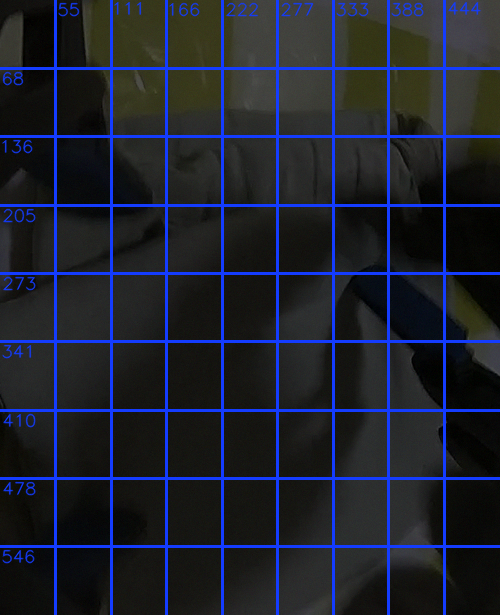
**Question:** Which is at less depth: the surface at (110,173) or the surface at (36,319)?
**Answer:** surface at (110,173)

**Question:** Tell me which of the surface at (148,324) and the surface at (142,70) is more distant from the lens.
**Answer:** surface at (142,70)

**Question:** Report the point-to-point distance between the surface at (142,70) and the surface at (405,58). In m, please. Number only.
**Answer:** 0.140

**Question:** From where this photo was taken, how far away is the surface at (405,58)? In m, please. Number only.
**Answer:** 0.270

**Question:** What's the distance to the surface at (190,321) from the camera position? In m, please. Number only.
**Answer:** 0.175

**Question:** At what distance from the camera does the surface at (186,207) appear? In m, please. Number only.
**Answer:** 0.178

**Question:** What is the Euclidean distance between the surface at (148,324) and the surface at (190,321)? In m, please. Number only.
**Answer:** 0.015

